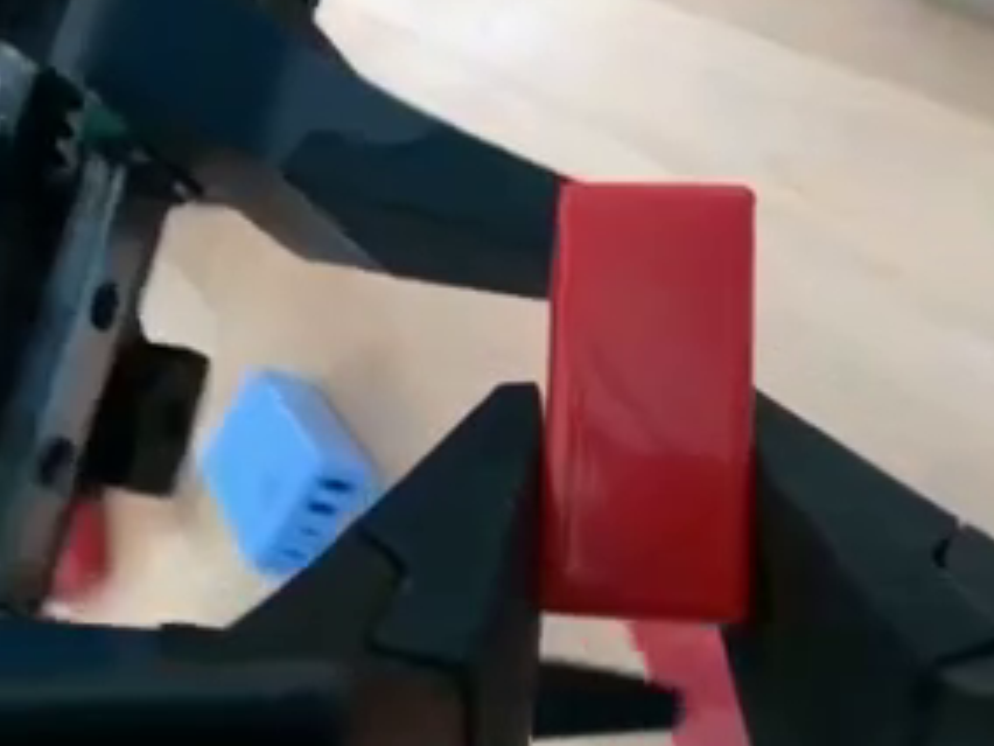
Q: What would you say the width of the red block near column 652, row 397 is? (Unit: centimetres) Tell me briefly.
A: Around 1.6 centimetres, I'd say.
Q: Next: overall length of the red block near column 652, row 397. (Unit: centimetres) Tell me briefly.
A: 3.4 centimetres or so.
